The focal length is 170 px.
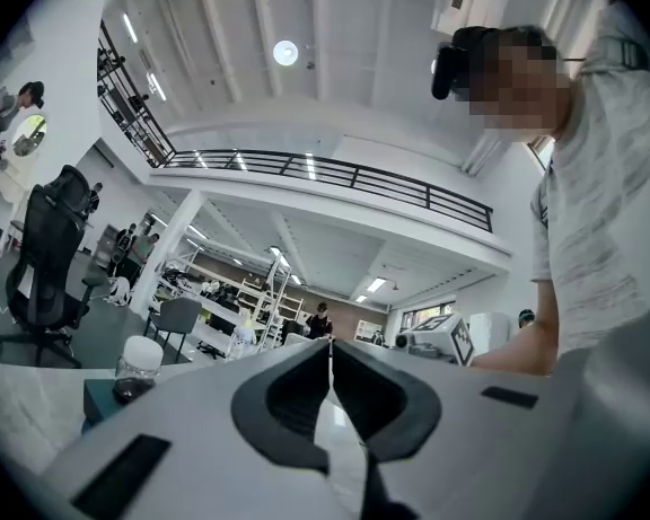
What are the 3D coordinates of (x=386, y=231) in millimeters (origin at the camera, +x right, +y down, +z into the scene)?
(791, -363, 2097)

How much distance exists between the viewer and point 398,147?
308.2 cm

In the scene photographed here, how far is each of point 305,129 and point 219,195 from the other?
2.622 m

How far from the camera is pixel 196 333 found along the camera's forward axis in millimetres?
1823

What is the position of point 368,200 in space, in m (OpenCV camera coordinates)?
(0.574, -0.796, 2.145)

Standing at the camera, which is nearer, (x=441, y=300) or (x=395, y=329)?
(x=441, y=300)

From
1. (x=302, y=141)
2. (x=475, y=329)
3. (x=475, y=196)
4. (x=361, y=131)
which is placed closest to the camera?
(x=475, y=329)

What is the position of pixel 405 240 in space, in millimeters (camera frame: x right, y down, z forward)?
(1075, -254, 2128)

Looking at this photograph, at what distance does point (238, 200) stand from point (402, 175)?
2.766 metres

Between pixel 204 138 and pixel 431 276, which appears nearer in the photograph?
pixel 431 276

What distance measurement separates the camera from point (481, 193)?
8.638ft

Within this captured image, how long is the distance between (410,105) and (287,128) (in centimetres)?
293.3

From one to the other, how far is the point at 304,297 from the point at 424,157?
19.178 feet

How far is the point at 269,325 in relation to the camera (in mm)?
2319

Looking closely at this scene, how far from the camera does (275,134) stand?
4734mm

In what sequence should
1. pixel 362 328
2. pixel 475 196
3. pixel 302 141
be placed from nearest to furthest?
pixel 475 196
pixel 302 141
pixel 362 328

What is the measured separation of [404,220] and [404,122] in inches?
113.03

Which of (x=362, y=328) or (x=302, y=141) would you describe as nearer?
(x=302, y=141)

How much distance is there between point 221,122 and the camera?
140.71 inches

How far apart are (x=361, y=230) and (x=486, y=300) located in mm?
2435

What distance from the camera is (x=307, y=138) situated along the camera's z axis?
15.131 feet

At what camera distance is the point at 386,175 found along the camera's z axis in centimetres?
261.9

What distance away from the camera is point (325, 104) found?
10.951 feet
